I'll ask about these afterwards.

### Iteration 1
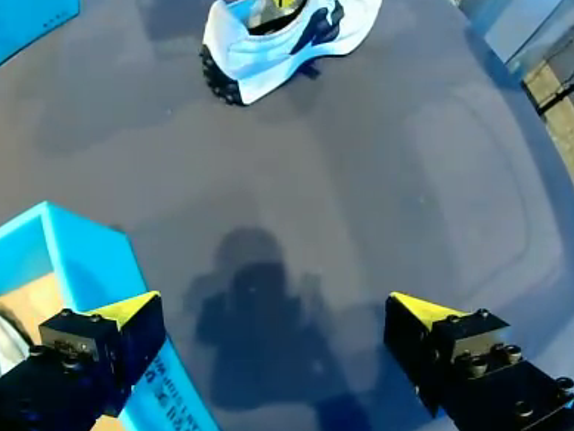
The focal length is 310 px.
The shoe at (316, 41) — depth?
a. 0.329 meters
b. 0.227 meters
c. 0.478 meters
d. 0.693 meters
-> a.
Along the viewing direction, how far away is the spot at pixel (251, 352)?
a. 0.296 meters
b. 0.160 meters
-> a.
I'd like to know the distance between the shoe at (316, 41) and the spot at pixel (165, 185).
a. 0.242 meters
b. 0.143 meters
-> a.

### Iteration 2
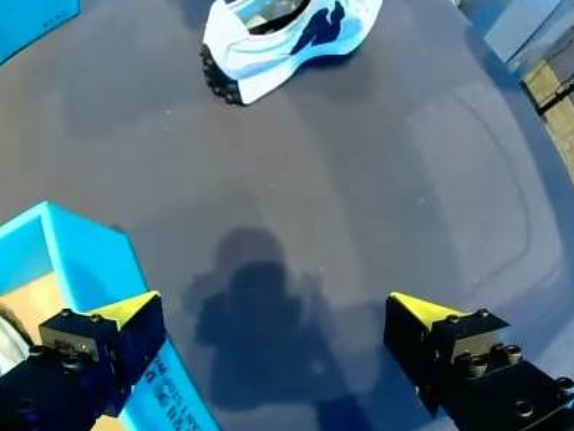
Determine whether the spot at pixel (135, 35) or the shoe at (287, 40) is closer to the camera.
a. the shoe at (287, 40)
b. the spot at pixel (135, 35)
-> a.
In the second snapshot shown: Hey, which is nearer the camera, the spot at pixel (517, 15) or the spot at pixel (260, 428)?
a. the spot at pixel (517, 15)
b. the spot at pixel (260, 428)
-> b.
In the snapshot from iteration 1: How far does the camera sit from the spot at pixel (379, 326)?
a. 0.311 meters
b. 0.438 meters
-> a.
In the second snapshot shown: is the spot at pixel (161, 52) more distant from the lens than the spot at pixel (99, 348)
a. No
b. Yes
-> b.
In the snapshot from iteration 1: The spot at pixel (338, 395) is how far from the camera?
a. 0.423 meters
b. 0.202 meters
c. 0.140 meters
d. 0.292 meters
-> d.
